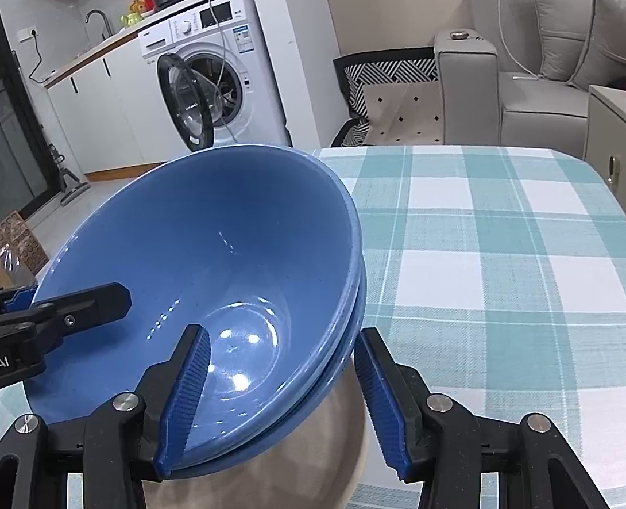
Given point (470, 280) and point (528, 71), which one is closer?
point (470, 280)

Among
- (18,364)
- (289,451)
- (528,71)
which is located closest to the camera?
(18,364)

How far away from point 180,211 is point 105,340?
0.090 metres

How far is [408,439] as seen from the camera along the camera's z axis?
0.228ft

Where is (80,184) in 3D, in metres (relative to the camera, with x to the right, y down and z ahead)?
(-1.721, -0.519, 2.178)

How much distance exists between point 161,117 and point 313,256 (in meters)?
1.856

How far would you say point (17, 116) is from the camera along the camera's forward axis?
1.643m

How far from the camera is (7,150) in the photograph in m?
1.637

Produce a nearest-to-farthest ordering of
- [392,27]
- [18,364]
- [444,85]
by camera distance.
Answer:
[18,364], [444,85], [392,27]

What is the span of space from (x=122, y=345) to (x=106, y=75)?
2061 mm

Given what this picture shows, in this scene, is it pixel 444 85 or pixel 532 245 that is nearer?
pixel 532 245

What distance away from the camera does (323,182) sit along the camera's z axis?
0.507 feet

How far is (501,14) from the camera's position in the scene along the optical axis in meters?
1.089

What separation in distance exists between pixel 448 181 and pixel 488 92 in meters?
0.660

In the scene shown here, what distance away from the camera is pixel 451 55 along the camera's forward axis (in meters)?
0.818

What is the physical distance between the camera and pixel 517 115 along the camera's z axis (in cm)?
85.6

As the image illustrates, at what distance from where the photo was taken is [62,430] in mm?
62

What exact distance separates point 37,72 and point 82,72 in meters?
0.559

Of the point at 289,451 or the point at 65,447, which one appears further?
the point at 289,451

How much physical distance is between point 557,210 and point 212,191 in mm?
371

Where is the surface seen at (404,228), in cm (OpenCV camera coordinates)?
(9.7, -2.7, 36.7)

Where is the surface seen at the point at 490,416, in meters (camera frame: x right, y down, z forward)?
(0.118, 0.105, 0.193)

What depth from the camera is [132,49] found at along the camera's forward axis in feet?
4.604
